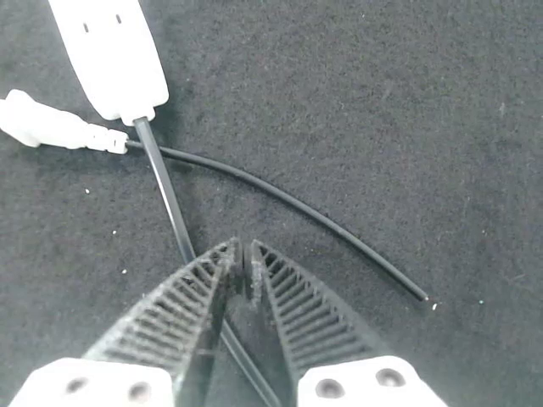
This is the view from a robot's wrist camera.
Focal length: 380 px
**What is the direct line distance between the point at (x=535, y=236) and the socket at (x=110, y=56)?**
182 millimeters.

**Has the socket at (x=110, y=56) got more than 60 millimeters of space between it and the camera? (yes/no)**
Yes.

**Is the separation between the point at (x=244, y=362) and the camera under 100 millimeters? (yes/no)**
No.

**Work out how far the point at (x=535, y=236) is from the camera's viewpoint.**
162 millimeters.

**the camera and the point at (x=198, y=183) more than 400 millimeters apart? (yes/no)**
No.

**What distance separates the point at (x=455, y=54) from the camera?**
175 millimeters.

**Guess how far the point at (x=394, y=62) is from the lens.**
171 millimeters.

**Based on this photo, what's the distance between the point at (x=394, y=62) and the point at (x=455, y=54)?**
30 millimeters.

